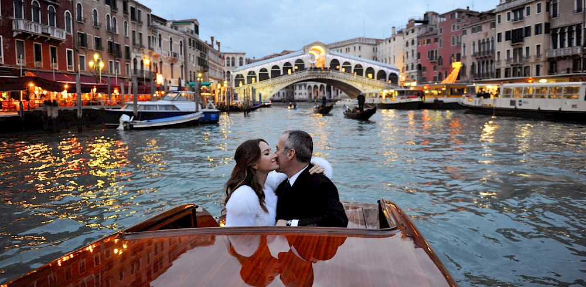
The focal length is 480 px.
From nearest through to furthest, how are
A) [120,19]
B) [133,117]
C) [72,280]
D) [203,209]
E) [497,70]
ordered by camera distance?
[72,280] < [203,209] < [133,117] < [120,19] < [497,70]

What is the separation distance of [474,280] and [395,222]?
75.1 inches

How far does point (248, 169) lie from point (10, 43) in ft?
66.4

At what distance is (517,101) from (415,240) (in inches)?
967

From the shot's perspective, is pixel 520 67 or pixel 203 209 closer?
pixel 203 209

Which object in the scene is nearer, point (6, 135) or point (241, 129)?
point (6, 135)

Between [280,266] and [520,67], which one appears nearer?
[280,266]

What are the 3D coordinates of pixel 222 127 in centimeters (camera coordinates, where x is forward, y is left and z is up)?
(2133, 314, 70)

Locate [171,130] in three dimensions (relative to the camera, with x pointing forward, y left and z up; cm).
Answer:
(1916, 485, 51)

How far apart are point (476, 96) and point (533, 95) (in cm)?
666

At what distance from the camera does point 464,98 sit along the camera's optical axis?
1248 inches

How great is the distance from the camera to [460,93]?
39594mm

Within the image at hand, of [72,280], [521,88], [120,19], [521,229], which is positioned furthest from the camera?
[120,19]

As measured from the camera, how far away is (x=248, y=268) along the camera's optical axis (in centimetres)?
146

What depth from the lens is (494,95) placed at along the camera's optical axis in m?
27.1

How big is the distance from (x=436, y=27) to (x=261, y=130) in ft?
137

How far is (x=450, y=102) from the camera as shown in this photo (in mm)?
39094

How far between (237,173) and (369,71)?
6350 centimetres

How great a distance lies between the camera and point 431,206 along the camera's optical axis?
575 centimetres

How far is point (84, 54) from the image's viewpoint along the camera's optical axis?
2512cm

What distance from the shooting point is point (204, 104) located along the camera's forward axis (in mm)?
31938

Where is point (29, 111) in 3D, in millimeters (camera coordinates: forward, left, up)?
(17109, 9390, 1149)

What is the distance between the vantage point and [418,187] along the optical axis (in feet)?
22.7
